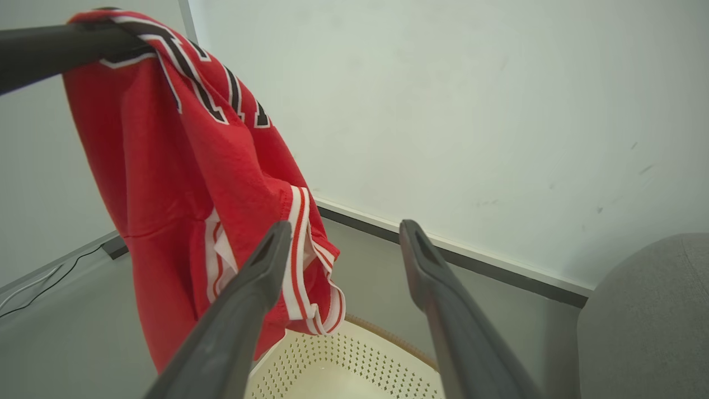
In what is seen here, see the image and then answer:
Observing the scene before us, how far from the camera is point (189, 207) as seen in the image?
0.171m

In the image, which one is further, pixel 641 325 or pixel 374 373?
pixel 374 373

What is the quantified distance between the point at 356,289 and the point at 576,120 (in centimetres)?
55.0

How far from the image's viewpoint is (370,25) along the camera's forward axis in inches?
22.24

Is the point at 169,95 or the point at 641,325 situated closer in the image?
the point at 169,95

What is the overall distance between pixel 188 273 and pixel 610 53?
0.601 metres

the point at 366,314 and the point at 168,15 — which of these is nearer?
the point at 366,314

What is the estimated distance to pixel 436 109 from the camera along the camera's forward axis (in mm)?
565

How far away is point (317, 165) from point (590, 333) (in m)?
0.701

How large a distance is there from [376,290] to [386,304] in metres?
0.046

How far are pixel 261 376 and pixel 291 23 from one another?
731 millimetres

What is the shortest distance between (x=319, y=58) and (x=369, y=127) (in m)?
0.196

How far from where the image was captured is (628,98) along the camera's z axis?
40.2cm

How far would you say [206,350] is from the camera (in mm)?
60

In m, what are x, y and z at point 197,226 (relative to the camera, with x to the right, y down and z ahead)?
(-0.102, 0.017, 0.174)

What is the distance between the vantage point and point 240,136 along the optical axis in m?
0.164

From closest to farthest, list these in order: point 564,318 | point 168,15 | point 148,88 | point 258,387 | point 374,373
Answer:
point 148,88
point 258,387
point 374,373
point 564,318
point 168,15

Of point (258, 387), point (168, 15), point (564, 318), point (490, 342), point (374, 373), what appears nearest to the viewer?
point (490, 342)

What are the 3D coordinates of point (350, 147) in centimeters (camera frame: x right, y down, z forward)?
(-1.1, -13.5, 71.7)

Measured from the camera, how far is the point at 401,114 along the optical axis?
1.992 ft

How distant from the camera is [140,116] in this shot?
0.147 m

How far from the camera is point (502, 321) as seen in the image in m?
0.561

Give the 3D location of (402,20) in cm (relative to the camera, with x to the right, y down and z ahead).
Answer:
(9.1, -33.7, 53.0)
